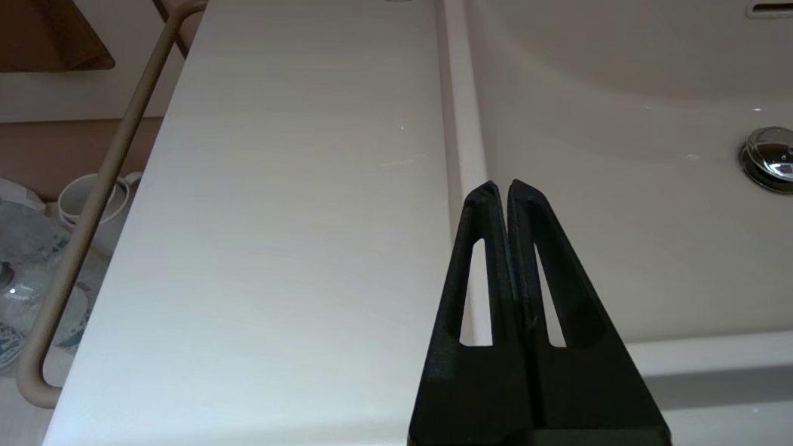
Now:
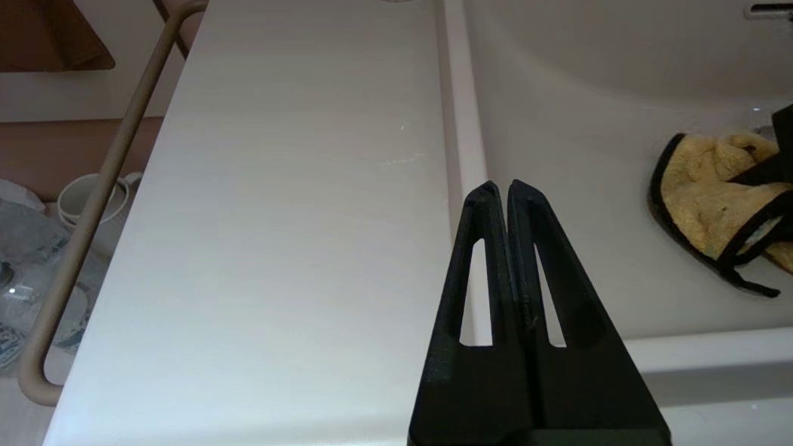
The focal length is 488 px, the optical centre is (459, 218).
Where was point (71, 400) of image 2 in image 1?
[69, 401]
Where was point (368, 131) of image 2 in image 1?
[368, 132]
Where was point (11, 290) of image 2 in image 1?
[12, 290]
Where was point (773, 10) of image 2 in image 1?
[776, 9]
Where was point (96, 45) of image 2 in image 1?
[96, 45]
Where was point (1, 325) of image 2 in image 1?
[1, 325]
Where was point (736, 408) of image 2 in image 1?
[738, 411]
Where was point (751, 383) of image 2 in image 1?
[753, 387]
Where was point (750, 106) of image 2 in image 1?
[752, 106]
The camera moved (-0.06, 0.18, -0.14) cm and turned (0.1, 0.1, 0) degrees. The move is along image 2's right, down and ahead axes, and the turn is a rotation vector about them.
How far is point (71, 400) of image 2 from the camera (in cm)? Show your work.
In image 1: (69, 401)
Lens distortion: small
With the camera's turn undone = (69, 401) rotated by (-0.1, -0.1, 0) degrees = (67, 402)
Shift in x = 67 − 71 = -4 px, too small to triangulate
Depth ≈ 25.0 cm
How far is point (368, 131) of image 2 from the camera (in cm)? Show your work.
In image 1: (368, 132)
Lens distortion: small
With the camera's turn undone = (368, 132) rotated by (-0.1, -0.1, 0) degrees = (367, 133)
Shift in y = 133 − 131 = 2 px, too small to triangulate
Depth ≈ 37.6 cm
